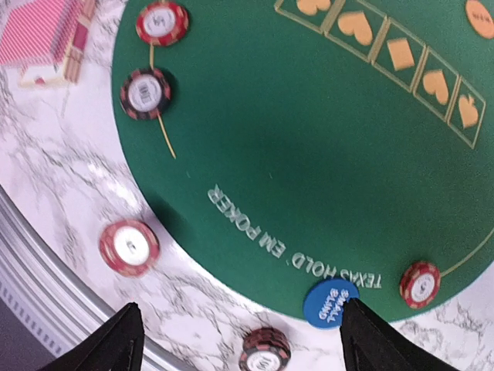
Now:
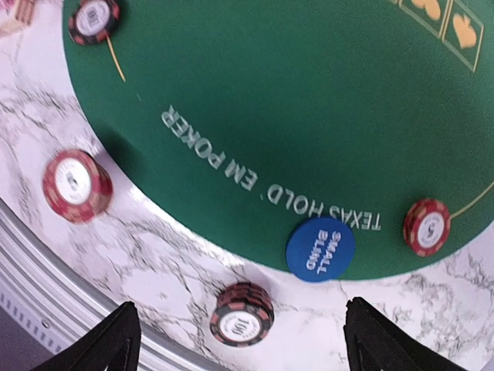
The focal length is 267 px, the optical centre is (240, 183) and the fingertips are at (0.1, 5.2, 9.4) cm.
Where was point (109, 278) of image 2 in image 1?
[149, 320]
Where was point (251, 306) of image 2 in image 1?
[274, 347]
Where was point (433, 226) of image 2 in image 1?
[425, 285]
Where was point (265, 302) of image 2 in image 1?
[285, 344]
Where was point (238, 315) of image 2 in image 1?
[263, 354]
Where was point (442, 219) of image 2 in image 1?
[433, 278]
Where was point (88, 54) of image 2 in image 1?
[139, 126]
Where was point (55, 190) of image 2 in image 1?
[113, 251]
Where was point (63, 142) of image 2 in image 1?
[113, 203]
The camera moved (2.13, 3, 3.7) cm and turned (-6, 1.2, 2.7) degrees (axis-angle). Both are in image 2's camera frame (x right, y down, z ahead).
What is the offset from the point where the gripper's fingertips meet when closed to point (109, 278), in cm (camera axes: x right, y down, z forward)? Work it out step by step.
Match in image 1: (149, 320)
Lens distortion: too large to triangulate
Depth: about 18.1 cm
Right of the camera: about -10.2 cm
Down from the camera: about 7.3 cm
From the fingertips = (right, down, depth) - fingertips = (-10.2, 7.3, 18.1) - (0.1, 5.2, 9.4) = (-10.3, 2.1, 8.7) cm
Between the fingers? no
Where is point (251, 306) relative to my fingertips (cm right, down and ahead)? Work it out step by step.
Match in image 1: (274, 347)
Lens distortion: too large to triangulate
Depth: about 15.4 cm
Right of the camera: about 0.7 cm
Down from the camera: about 7.6 cm
From the fingertips = (right, down, depth) - fingertips = (0.7, 7.6, 15.4) - (0.1, 5.2, 9.4) = (0.6, 2.4, 6.0) cm
Between the fingers? no
